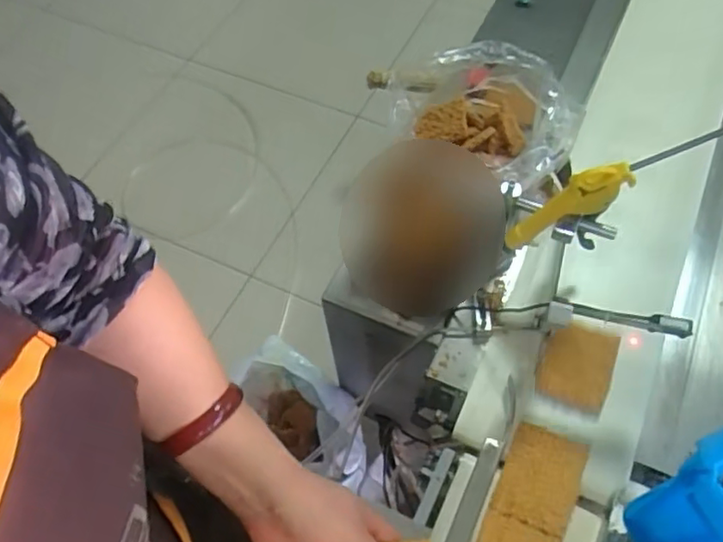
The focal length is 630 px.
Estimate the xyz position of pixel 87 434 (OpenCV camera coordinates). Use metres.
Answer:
(-0.110, 0.066, 0.251)

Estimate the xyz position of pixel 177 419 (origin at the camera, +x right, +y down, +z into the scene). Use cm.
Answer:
(-12.2, 9.9, 41.6)

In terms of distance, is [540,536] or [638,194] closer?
[540,536]

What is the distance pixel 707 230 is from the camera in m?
0.732

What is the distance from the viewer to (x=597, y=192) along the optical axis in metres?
0.574

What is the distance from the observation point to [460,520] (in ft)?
1.826

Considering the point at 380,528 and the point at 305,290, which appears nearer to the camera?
the point at 380,528

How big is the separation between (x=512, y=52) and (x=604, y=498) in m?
0.470

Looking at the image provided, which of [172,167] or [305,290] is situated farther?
[172,167]

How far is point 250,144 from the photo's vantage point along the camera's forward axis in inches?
66.40

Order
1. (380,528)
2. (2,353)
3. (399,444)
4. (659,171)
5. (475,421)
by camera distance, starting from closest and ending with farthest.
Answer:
(2,353)
(380,528)
(475,421)
(659,171)
(399,444)

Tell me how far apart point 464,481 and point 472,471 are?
28mm

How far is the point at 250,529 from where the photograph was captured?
452mm

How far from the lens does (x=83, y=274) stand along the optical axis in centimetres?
38.4

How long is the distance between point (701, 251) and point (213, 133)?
1287 millimetres

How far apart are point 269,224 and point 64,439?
1534mm

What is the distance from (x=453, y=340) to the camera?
26.14 inches

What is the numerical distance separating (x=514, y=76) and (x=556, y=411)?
37.7 cm

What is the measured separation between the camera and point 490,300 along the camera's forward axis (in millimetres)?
683

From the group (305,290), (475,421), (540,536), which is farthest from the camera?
(305,290)

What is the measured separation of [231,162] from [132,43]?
453mm

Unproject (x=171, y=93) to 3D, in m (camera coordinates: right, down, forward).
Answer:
(-0.522, -0.489, 1.718)

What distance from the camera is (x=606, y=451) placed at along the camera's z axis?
603 mm
